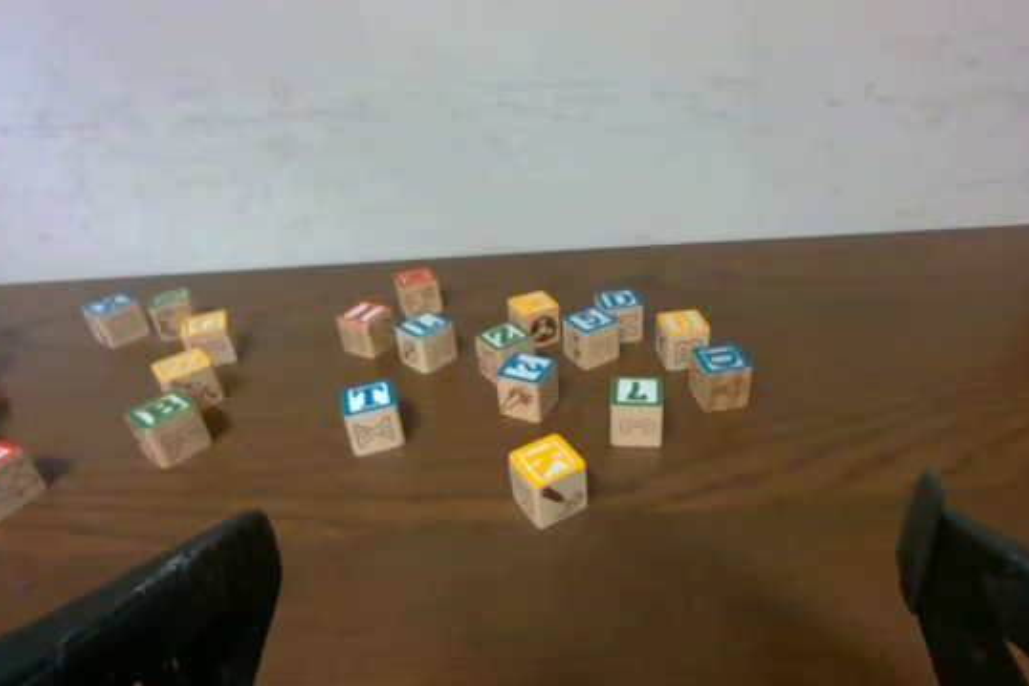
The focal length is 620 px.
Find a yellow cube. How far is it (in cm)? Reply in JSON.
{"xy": [547, 476], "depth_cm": 30.4}
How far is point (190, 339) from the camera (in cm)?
43.9
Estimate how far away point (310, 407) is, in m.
0.408
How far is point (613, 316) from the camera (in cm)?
44.4
